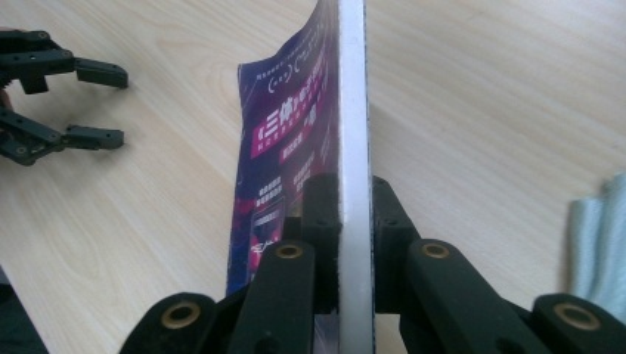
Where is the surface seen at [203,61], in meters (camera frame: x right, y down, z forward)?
(-0.101, -0.107, 0.296)

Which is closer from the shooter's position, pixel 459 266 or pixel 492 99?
pixel 459 266

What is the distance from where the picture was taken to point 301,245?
0.071 meters

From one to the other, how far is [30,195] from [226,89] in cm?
21.3

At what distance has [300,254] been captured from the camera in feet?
0.225

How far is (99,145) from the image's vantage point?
27.0 centimetres

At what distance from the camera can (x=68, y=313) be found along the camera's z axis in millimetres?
253

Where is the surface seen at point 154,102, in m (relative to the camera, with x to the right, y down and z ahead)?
(-0.147, -0.069, 0.296)

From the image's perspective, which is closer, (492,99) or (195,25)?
(492,99)

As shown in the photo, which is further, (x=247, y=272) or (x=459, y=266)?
(x=247, y=272)

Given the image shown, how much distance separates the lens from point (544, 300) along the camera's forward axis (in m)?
0.057

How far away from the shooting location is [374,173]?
22.8 centimetres

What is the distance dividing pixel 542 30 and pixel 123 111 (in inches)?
14.01

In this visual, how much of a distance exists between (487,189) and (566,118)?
0.232 ft

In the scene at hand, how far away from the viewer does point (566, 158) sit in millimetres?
203

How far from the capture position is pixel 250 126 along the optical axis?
244mm

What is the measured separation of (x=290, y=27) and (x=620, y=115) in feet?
0.817

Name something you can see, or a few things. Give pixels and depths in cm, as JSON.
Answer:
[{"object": "pale blue cloth", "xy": [600, 236], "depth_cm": 18.5}]
